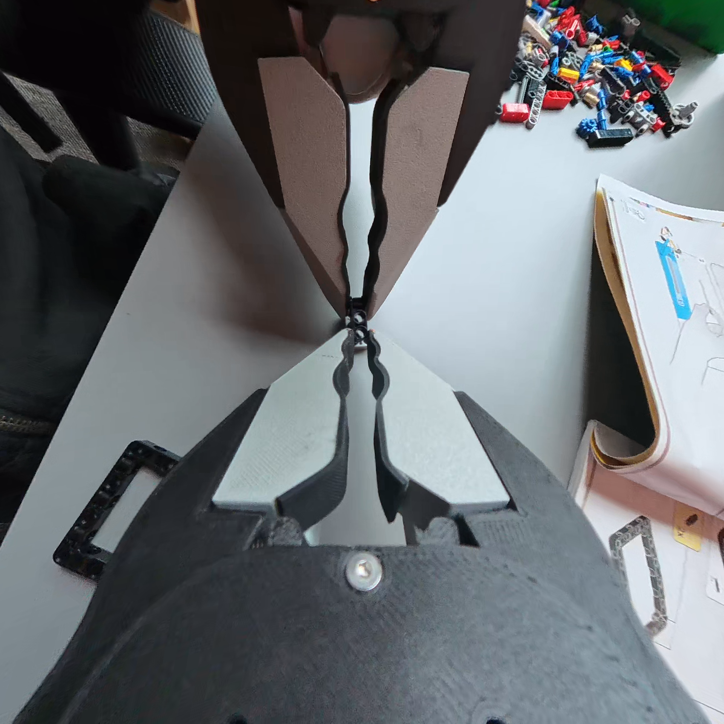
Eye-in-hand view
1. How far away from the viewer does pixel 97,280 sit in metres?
0.175 m
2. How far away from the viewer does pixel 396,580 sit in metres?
0.049 m
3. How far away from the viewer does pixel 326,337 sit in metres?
0.178 m
